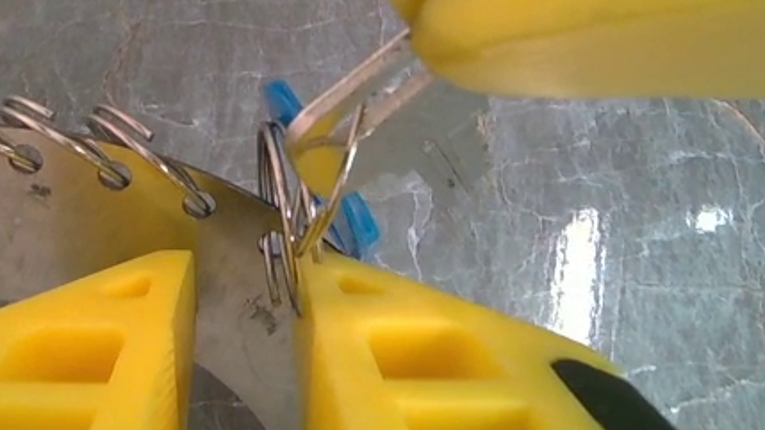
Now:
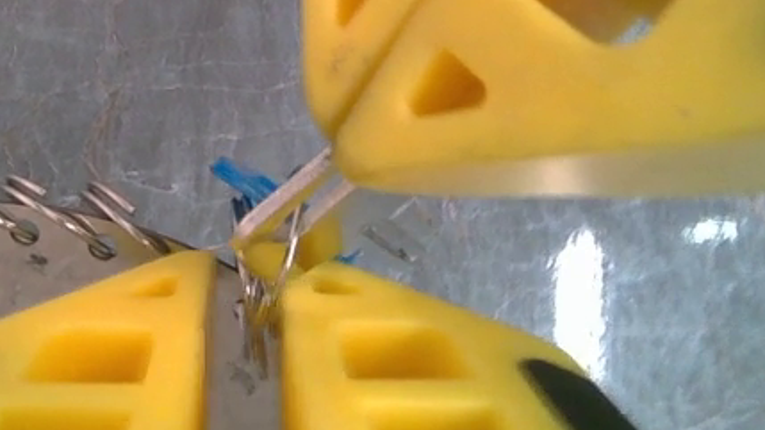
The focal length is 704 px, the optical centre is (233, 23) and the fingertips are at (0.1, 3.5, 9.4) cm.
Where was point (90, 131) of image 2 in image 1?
[109, 62]
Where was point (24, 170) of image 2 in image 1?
[40, 97]
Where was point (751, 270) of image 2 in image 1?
out of view
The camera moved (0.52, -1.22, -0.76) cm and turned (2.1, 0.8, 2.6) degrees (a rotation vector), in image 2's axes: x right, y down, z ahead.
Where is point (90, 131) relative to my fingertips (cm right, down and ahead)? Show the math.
Same point in image 1: (109, 62)
Lens distortion: small
Without the rotation = (109, 62) rotated by (-2.1, -0.8, -2.6) degrees = (101, 94)
Disparity in y = 94 - 131 = -37 px
Pixels from centre = 94 - 23 = 71 px
Depth = (focal length · move down - pixels from centre · move ahead) / disparity = (704 · (-1.22) - 71 · (-0.76)) / (-37) = (-858.88 - (-53.96)) / (-37) = -804.92 / (-37) = 21.8 cm
Right of the camera = (x - centre x) · depth / focal length = (90 - 233) · 21.8 / 704 = -4.4 cm
Down from the camera = (y - centre y) · depth / focal length = (131 - 23) · 21.8 / 704 = 3.3 cm
Offset = (right, down, depth) - fingertips = (-4.4, 3.3, 21.8) - (0.1, 3.5, 9.4) = (-4.5, -0.2, 12.4) cm
Between the fingers? no
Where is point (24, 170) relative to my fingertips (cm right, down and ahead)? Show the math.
Same point in image 1: (40, 97)
Lens distortion: small
Without the rotation = (40, 97) rotated by (-2.1, -0.8, -2.6) degrees = (33, 133)
Disparity in y = 133 - 170 = -37 px
Pixels from centre = 133 - 23 = 110 px
Depth = (focal length · move down - pixels from centre · move ahead) / disparity = (704 · (-1.22) - 110 · (-0.76)) / (-37) = (-858.88 - (-83.6)) / (-37) = -775.28 / (-37) = 21.0 cm
Right of the camera = (x - centre x) · depth / focal length = (24 - 233) · 21.0 / 704 = -6.2 cm
Down from the camera = (y - centre y) · depth / focal length = (170 - 23) · 21.0 / 704 = 4.4 cm
Offset = (right, down, depth) - fingertips = (-6.2, 4.4, 21.0) - (0.1, 3.5, 9.4) = (-6.3, 0.9, 11.6) cm
Between the fingers? no
